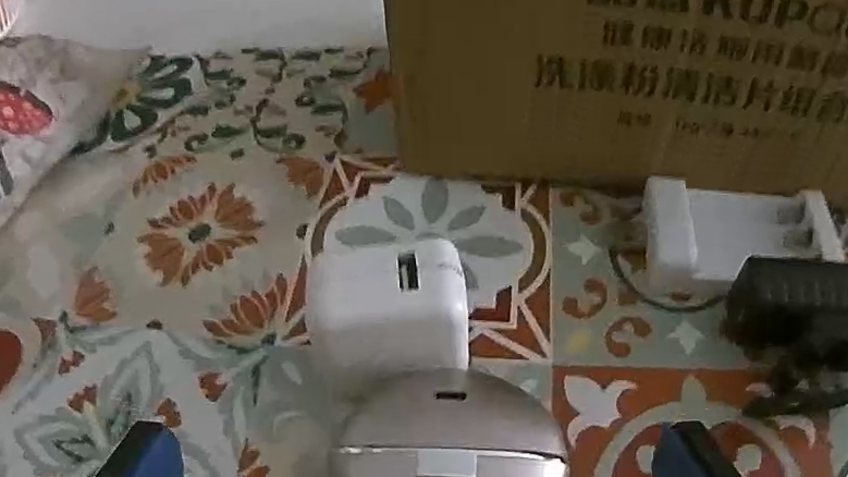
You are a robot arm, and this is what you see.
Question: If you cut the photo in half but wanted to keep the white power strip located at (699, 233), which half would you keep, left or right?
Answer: right

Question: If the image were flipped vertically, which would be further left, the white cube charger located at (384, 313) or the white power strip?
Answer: the white cube charger

